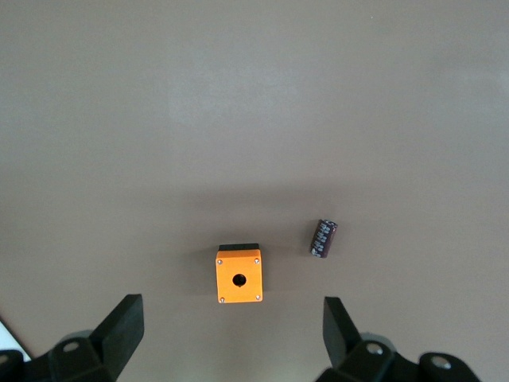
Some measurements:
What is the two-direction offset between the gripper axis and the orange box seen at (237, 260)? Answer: Left: 17mm, then down: 86mm.
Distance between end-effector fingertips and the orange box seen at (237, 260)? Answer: 330mm.
